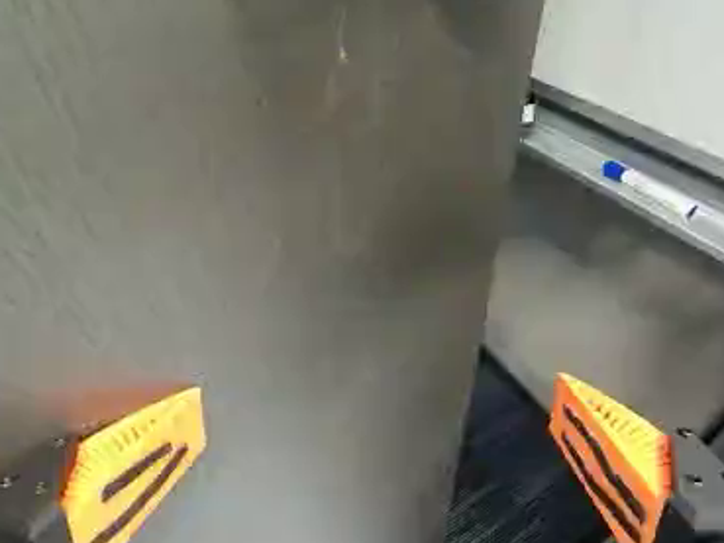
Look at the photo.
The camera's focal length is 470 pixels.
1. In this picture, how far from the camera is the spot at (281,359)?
roughly 20.2 centimetres
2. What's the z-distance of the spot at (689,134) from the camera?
roughly 53.3 centimetres
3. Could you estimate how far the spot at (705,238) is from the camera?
roughly 50.6 centimetres
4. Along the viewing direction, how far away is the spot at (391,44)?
roughly 17.2 centimetres
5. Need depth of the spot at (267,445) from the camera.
roughly 22.4 centimetres
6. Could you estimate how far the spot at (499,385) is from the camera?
roughly 116.0 centimetres
